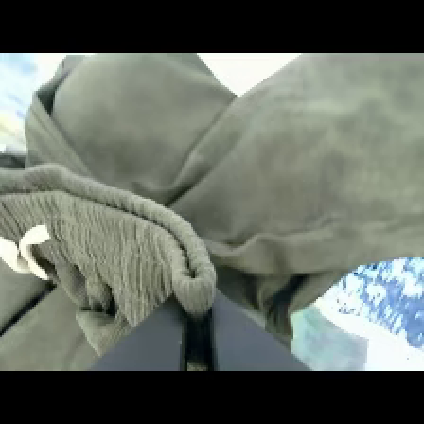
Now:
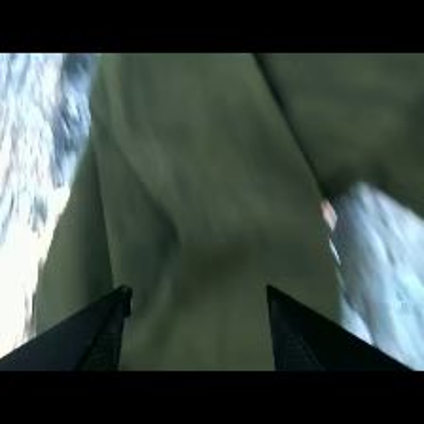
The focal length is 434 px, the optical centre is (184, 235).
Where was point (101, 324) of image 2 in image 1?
on the gripper
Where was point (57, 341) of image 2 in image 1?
on the gripper
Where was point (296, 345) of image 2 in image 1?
on the gripper
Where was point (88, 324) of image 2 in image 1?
on the gripper
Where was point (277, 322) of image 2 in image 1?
on the gripper
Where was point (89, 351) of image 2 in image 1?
on the gripper
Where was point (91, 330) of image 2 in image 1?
on the gripper
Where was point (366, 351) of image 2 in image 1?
on the gripper
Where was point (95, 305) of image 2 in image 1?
on the gripper
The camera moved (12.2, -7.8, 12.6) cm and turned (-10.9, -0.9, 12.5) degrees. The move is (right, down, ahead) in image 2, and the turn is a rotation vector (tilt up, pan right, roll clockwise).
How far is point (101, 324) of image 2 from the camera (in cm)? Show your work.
Same point in image 1: it moves with the camera, so can't triangulate
Estimated depth ≈ 12.8 cm
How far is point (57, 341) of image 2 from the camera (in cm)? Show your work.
Same point in image 1: it moves with the camera, so can't triangulate
Estimated depth ≈ 11.4 cm
